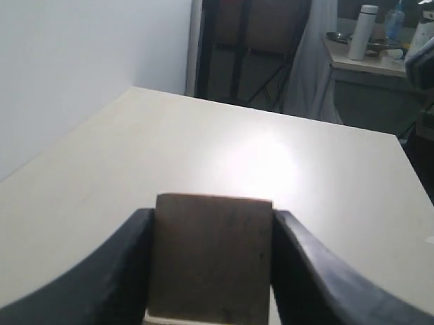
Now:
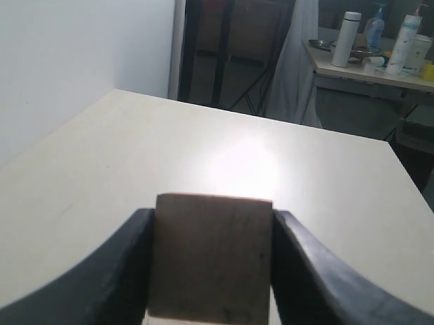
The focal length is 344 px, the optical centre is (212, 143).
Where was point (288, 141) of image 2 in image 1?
[298, 136]
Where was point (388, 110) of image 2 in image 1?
[410, 102]
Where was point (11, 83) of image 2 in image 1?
[41, 86]
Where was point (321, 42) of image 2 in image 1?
[339, 34]
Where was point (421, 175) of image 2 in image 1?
out of view
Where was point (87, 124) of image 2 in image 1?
[109, 121]
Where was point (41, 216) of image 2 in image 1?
[69, 204]
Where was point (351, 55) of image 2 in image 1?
[368, 48]
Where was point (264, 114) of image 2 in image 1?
[281, 108]
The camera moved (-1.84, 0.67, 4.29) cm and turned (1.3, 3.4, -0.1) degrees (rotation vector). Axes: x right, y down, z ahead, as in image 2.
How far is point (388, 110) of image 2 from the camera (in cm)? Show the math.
Match in image 1: (410, 102)
Lens distortion: small
Without the rotation = (410, 102) rotated by (-1.3, -3.4, 0.1) degrees = (383, 111)
Shift in x = 383 - 388 = -5 px, too small to triangulate
Depth: about 323.8 cm
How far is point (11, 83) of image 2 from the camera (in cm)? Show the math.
Match in image 1: (41, 86)
Lens distortion: small
Without the rotation = (41, 86) rotated by (-1.3, -3.4, 0.1) degrees = (16, 92)
Shift in y = 92 - 83 = 9 px, too small to triangulate
Depth: about 52.4 cm
